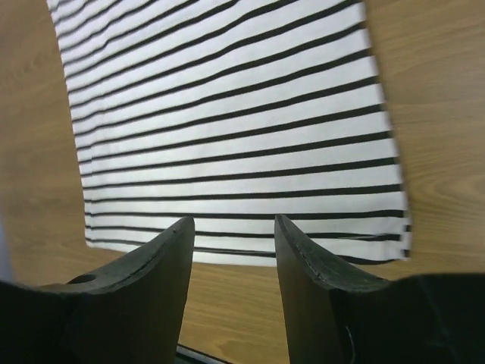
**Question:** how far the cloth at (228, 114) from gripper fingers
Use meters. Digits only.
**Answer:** 0.151

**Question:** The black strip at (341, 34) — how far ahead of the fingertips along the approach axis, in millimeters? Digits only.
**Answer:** 135

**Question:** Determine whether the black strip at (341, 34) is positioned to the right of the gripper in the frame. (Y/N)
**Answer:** Y

